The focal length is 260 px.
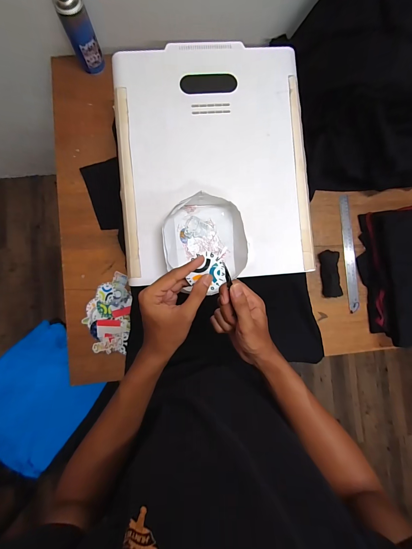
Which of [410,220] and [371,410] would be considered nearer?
[410,220]

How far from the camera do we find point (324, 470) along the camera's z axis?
1.207 ft

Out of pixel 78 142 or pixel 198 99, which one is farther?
pixel 78 142

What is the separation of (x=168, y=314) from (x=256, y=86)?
538 mm

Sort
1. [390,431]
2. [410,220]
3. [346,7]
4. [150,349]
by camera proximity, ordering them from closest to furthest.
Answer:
[150,349], [346,7], [410,220], [390,431]

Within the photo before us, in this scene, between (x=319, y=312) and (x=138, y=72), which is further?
(x=319, y=312)

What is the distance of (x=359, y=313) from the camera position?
73.5cm

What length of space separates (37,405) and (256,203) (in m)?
0.945

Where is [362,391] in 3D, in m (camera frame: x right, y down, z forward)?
(0.905, 0.677, 1.531)

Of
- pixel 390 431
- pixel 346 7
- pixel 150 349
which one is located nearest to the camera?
pixel 150 349

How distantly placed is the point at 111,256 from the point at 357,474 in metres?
0.658

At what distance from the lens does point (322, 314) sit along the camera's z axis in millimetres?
733

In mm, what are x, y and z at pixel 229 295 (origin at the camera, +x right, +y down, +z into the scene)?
(34, 30, 380)

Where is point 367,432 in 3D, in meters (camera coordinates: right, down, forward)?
(0.930, 0.912, 1.525)

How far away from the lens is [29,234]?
1.509 meters

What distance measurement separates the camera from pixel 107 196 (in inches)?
28.45

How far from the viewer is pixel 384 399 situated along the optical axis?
1.526 m

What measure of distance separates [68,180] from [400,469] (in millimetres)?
2165

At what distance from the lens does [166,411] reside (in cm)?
39.4

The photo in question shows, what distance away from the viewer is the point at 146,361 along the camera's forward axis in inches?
13.90

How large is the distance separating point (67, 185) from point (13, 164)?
114.8 centimetres

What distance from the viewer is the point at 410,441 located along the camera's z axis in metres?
1.523

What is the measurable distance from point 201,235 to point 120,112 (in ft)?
1.037
